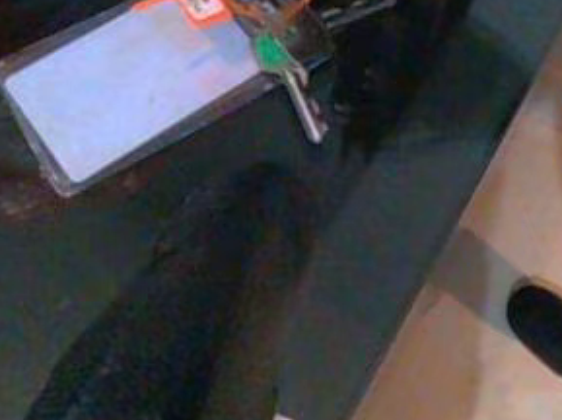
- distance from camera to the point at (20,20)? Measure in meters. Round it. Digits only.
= 0.31
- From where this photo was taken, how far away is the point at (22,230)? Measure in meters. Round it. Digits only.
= 0.29
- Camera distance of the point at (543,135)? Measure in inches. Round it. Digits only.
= 34
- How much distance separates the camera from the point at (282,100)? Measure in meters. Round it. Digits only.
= 0.30
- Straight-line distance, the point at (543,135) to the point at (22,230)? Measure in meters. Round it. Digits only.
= 0.69
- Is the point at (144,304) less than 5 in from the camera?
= yes
